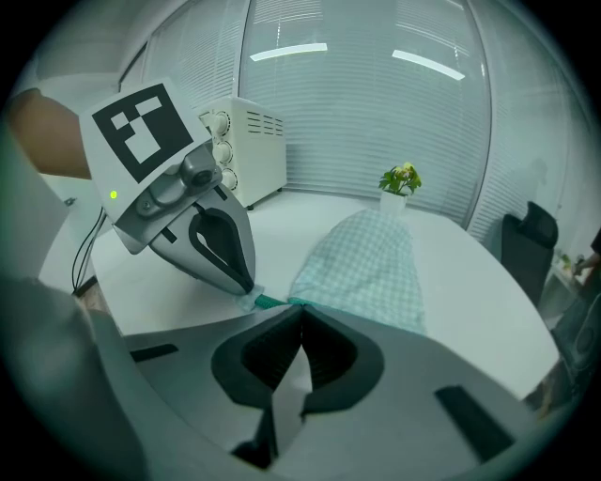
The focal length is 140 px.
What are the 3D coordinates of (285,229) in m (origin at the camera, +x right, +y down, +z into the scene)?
(-0.034, -0.020, 0.290)

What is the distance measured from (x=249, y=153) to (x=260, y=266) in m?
0.267

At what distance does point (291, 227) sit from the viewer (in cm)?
29.7

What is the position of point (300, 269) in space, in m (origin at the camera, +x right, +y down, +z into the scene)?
(-0.002, 0.041, 0.194)

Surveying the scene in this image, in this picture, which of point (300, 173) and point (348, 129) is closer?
point (348, 129)

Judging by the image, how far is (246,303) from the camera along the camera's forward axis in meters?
0.141

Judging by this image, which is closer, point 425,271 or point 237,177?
point 425,271

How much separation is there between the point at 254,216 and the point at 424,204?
63.5 cm

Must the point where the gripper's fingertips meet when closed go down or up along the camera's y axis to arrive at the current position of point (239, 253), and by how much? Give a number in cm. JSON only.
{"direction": "up", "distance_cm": 4.0}

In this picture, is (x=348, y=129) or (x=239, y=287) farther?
(x=348, y=129)

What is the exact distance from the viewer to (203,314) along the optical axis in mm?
131

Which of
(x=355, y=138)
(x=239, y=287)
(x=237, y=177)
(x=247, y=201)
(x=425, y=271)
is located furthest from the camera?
(x=355, y=138)

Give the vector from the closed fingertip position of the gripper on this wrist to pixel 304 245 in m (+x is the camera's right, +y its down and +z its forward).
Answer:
(0.013, -0.043, 0.136)

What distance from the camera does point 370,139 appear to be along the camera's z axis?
415 millimetres

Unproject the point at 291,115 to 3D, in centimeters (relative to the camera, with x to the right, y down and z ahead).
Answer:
(-3.7, -46.9, 43.2)

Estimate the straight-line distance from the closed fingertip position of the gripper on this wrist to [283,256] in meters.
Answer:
0.115

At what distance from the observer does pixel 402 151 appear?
40.2 centimetres

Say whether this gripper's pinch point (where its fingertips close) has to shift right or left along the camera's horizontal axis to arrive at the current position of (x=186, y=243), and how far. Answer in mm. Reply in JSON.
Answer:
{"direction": "left", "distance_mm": 80}

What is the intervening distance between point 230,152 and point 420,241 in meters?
0.457

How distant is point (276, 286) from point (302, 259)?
0.061m

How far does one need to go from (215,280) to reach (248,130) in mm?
326

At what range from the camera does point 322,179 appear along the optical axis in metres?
0.530

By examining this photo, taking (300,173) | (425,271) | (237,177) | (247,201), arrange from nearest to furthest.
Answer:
(425,271) < (237,177) < (247,201) < (300,173)

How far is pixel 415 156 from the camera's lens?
39.3 centimetres

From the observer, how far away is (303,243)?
24.9 cm

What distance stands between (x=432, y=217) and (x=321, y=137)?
0.504m

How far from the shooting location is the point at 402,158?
1.354 ft
